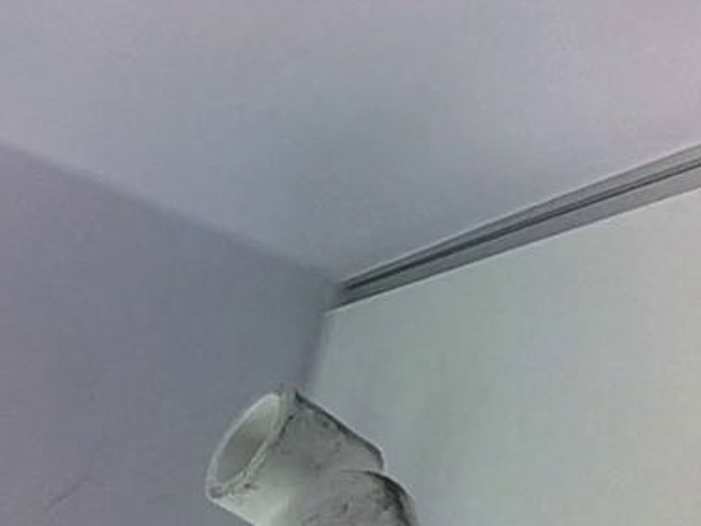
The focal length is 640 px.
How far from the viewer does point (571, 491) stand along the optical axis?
394 millimetres

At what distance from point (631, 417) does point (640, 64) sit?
229 mm

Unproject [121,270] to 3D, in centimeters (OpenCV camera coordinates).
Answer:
(-30.0, 0.6, 80.8)

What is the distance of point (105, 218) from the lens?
0.813 m

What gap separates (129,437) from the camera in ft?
2.496

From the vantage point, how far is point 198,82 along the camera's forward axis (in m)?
0.527

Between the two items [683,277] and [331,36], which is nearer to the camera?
[683,277]

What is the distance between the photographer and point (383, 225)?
2.253ft

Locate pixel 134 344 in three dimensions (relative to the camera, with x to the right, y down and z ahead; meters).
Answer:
(-0.280, 0.102, 0.795)

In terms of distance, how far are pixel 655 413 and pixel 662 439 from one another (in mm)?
19

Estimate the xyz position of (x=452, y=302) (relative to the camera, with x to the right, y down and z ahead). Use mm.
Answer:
(98, 37, 611)

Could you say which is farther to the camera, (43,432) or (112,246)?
(112,246)

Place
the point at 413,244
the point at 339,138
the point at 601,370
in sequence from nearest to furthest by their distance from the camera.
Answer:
the point at 601,370 → the point at 339,138 → the point at 413,244

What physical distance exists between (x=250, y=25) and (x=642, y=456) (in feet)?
1.307

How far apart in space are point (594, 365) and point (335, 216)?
0.356 m

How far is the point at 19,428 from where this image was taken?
69.7cm

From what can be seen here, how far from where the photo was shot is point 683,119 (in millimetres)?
401

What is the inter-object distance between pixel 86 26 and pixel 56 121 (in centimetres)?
20.1

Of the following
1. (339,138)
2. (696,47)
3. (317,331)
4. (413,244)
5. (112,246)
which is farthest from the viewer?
(317,331)

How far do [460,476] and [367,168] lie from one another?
0.940 feet

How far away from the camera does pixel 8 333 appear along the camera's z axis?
2.355ft

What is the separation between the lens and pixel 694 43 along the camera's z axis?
1.114 ft

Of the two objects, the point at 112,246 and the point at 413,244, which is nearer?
the point at 413,244
